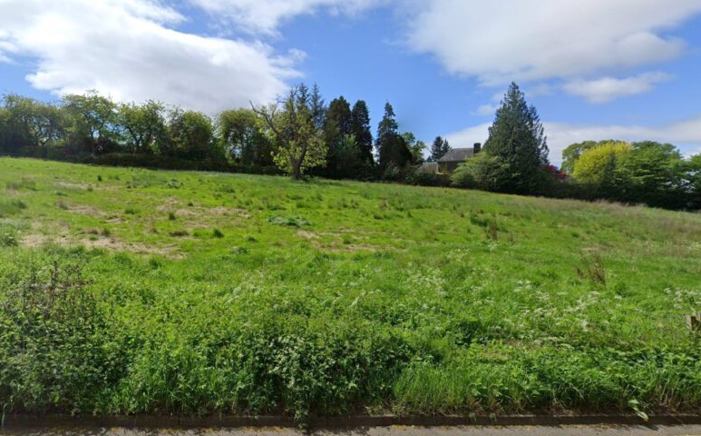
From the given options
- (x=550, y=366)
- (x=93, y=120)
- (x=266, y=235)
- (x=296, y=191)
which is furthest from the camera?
(x=93, y=120)

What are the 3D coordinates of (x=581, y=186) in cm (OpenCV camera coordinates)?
(3922, -532, 6055)

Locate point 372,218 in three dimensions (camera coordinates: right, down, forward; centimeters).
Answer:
(115, 2, 1891)

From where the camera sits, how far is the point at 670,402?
4221mm

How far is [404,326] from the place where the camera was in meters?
5.63

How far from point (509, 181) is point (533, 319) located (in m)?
58.1

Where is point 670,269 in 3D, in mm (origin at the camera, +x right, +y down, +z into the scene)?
(10189, 1626, 11327)

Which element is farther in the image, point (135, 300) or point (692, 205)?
point (692, 205)

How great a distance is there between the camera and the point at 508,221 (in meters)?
21.3

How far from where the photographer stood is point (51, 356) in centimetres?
411

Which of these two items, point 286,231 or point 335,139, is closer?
point 286,231

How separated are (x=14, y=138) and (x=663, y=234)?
68694 millimetres

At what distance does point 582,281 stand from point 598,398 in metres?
6.09

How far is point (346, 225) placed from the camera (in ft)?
54.7

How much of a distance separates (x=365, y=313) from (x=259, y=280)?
9.94ft

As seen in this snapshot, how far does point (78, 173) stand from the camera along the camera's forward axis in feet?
89.7

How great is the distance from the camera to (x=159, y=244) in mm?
11261

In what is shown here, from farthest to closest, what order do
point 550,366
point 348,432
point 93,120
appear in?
point 93,120 → point 550,366 → point 348,432

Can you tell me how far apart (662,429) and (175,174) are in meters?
34.8

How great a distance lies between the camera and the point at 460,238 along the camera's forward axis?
15.6 m

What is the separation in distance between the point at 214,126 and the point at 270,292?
195 feet

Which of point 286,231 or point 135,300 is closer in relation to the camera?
point 135,300

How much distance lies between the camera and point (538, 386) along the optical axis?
426 centimetres
